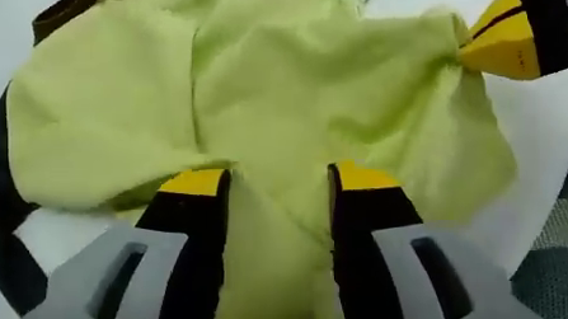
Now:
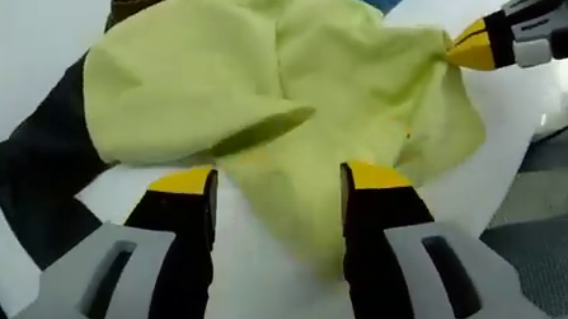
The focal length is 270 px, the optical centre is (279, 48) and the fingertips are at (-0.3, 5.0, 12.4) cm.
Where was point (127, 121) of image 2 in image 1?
[44, 164]
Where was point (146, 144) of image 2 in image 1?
[57, 189]
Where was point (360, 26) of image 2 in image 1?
[318, 22]
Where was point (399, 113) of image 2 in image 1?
[382, 152]
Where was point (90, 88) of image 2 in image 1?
[13, 124]
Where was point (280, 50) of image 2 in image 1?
[199, 70]
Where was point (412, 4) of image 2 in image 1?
out of view
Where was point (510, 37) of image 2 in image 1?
[567, 22]
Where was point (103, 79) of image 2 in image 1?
[23, 114]
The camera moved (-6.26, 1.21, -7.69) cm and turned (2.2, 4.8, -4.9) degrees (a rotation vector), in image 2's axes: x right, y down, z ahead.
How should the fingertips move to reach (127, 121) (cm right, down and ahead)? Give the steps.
Same point in image 1: (44, 164)
Lens distortion: too large to triangulate
Depth ≈ 17.8 cm
Right of the camera ≈ -11.6 cm
Down from the camera ≈ 5.6 cm
Offset = (right, down, depth) - fingertips = (-11.6, 5.6, 17.8) - (-0.3, 5.0, 12.4) = (-11.3, 0.6, 5.4) cm
Would the fingertips close on that exact spot? no
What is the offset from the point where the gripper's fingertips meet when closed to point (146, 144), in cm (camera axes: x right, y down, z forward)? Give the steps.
Same point in image 1: (57, 189)
Lens distortion: too large to triangulate
Depth ≈ 17.3 cm
Right of the camera ≈ -9.8 cm
Down from the camera ≈ 7.1 cm
Offset = (right, down, depth) - fingertips = (-9.8, 7.1, 17.3) - (-0.3, 5.0, 12.4) = (-9.5, 2.1, 4.9) cm
Would the fingertips close on that exact spot? no
